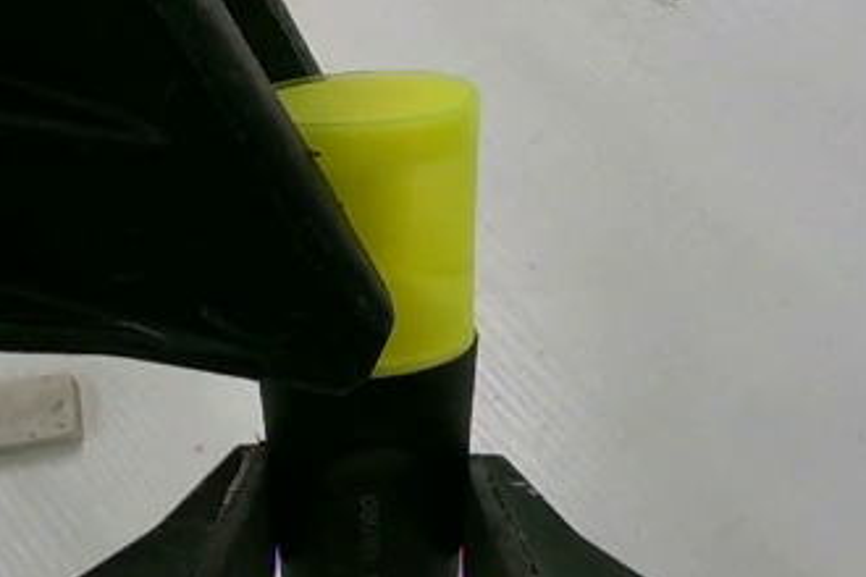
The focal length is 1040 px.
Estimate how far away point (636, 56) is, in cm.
37.3
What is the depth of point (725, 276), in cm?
34.2
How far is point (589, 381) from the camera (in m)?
0.328
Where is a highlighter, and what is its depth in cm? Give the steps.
Position in the image: (366, 462)
Endpoints: (263, 402), (470, 405)
Span in the image = √((470 − 263)² + (405 − 402)²) = 207 px
True span ≈ 2.6 cm
Distance = focal length × true span ÷ span in the image = 1040 × 2.6 ÷ 207 = 13.1 cm
